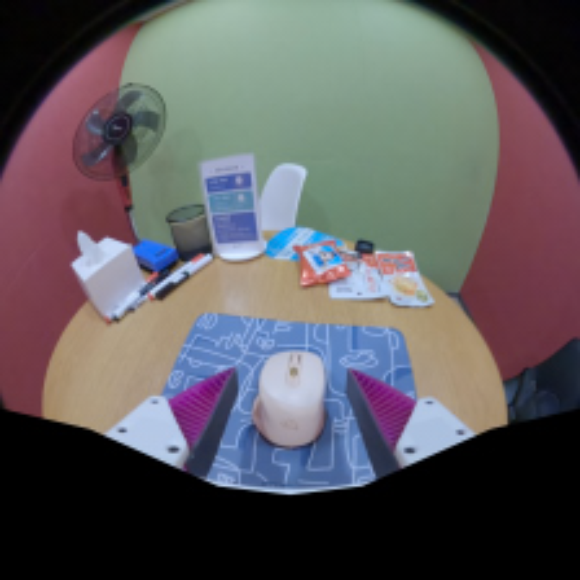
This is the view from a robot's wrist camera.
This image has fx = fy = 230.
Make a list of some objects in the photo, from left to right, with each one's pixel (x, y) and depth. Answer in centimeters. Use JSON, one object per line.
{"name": "white tissue box", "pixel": [107, 280], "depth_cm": 29.4}
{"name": "marker pen", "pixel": [138, 296], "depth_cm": 34.1}
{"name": "blue box", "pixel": [151, 255], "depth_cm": 39.7}
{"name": "dark cylindrical cup", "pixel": [187, 226], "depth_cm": 41.0}
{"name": "marker pen", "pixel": [200, 260], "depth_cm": 42.3}
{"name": "blue patterned mat", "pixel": [216, 343], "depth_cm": 28.5}
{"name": "white sign stand", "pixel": [231, 195], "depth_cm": 37.5}
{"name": "white plastic chair", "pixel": [280, 195], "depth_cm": 82.4}
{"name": "blue wipes packet", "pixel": [280, 247], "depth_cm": 47.4}
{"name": "beige computer mouse", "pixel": [288, 407], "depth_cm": 17.8}
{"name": "orange snack packet", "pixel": [319, 262], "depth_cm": 38.7}

